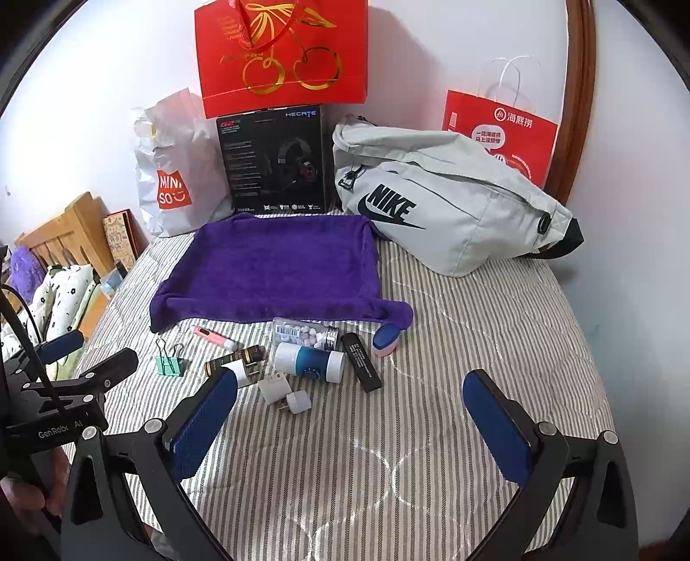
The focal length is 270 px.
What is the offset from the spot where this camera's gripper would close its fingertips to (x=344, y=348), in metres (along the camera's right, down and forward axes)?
(-0.009, 0.032, 0.197)

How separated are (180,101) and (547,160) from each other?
29.59 inches

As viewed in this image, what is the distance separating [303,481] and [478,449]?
0.620ft

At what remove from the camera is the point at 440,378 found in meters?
0.295

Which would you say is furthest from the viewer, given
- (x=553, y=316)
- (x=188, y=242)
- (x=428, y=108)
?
(x=188, y=242)

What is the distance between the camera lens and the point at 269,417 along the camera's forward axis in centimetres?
26.3

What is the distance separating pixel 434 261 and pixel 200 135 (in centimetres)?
50.7

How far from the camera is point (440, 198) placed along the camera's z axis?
0.352 meters

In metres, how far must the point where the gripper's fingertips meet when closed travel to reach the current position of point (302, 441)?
0.174

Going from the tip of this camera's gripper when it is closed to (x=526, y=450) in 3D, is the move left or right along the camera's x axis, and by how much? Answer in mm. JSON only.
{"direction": "right", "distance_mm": 52}

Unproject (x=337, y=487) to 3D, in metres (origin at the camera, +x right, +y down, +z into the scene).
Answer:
(-0.013, 0.191, 0.212)

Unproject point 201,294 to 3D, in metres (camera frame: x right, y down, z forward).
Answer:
(-0.245, 0.000, 0.386)

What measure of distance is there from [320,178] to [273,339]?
1.078ft

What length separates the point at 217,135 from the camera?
1.443 ft

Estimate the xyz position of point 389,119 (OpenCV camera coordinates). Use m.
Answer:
(0.080, -0.364, 0.464)

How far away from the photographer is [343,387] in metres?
0.291

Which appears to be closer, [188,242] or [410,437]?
[410,437]

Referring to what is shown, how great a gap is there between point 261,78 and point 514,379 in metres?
0.609

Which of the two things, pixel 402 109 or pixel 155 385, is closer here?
pixel 155 385

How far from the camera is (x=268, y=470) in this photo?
8.71 inches

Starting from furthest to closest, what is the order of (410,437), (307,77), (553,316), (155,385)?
(553,316), (307,77), (155,385), (410,437)

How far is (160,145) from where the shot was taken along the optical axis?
32.4 centimetres

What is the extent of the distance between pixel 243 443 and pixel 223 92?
0.555 meters

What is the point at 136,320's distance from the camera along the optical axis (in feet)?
1.162

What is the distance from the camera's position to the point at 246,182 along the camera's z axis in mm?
492

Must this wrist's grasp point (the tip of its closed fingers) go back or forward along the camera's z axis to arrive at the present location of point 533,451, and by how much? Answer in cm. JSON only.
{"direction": "back", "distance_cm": 7.4}

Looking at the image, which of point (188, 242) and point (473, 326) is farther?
point (188, 242)
